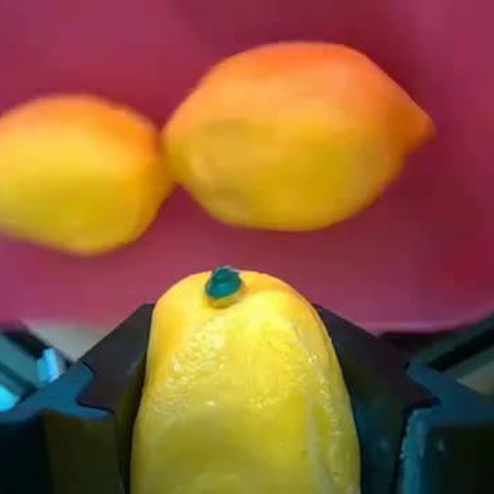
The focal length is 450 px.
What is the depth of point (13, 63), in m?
0.167
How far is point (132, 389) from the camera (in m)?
0.066
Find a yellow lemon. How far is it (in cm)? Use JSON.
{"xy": [243, 430], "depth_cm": 6.4}
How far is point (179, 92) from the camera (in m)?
0.154
